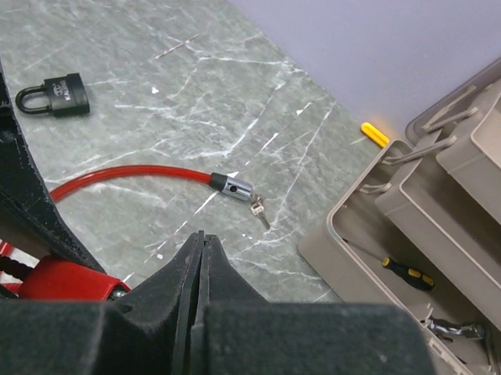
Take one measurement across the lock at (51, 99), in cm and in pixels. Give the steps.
Actual span ≈ 5.2 cm
Edges: (47, 78), (55, 115)
Span in pixels = √((55 − 47)² + (115 − 78)²) = 38 px
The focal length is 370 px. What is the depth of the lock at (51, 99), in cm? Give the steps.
Distance = focal length × actual span ÷ span in pixels = 370 × 5.2 ÷ 38 = 50.6 cm
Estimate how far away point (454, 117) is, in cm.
43.5
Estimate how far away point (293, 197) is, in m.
0.564
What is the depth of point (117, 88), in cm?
54.2
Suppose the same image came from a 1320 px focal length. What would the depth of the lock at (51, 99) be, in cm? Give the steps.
Distance = focal length × actual span ÷ span in pixels = 1320 × 5.2 ÷ 38 = 180.6 cm
